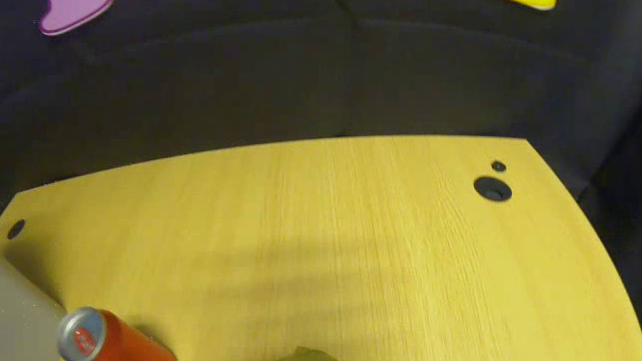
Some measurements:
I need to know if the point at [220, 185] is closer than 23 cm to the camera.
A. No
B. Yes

A

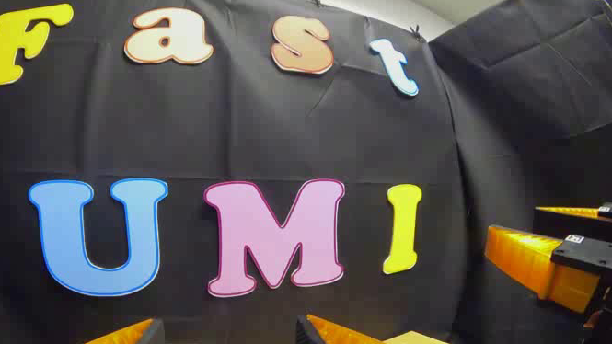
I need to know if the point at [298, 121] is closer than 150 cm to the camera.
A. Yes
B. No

A

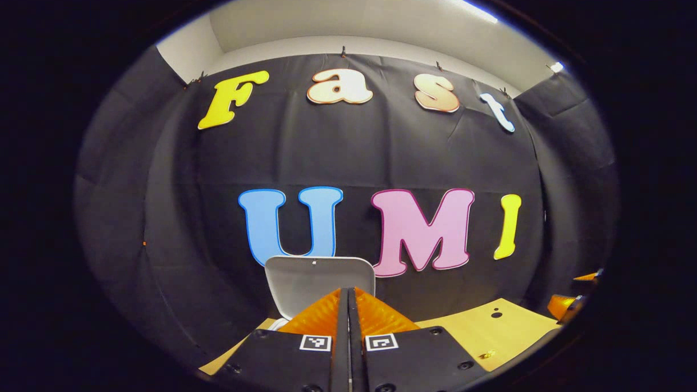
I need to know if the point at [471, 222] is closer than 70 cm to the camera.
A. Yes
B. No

A

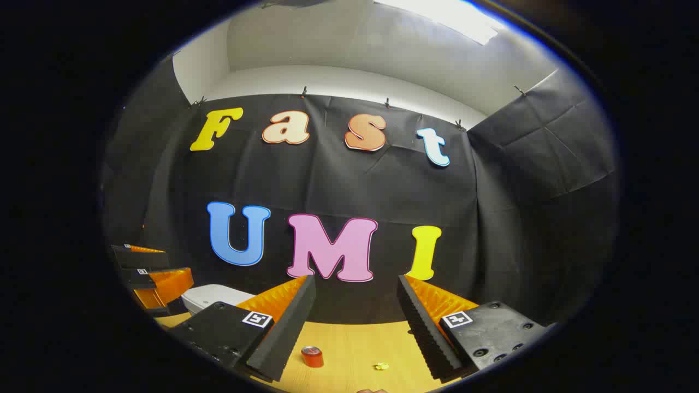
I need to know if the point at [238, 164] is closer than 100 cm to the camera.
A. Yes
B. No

A

